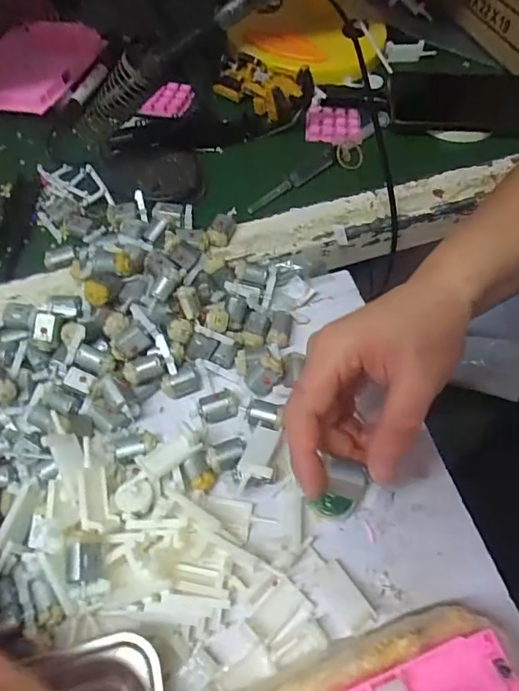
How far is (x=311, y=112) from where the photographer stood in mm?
519

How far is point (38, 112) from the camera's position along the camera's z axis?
501mm

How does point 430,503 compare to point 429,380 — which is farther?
point 430,503

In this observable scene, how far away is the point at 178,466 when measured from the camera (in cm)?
32.0

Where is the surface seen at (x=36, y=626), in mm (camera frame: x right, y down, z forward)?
(-129, 163, 274)

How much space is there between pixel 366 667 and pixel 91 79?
0.602 meters

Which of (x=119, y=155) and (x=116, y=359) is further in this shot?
(x=119, y=155)

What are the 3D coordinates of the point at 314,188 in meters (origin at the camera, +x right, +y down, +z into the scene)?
(0.055, -0.156, 0.469)

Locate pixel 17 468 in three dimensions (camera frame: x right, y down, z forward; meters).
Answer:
(-0.165, 0.084, 0.324)

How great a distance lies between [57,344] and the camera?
0.357 meters

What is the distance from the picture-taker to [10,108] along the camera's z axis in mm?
506

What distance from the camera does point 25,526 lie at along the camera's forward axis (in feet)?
1.005

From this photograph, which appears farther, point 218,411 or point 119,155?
point 119,155

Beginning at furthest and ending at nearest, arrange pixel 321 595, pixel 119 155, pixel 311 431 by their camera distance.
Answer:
pixel 119 155 > pixel 321 595 > pixel 311 431

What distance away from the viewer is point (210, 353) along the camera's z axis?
36.3cm

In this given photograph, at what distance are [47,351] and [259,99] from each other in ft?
1.150

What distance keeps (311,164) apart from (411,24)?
292 millimetres

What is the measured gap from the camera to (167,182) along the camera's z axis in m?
0.463

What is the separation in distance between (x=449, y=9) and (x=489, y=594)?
2.282ft

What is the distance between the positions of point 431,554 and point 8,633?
261 mm

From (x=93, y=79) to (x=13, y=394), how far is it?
392 millimetres

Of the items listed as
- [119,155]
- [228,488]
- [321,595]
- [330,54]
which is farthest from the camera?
[330,54]

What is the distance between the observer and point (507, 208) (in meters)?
0.327
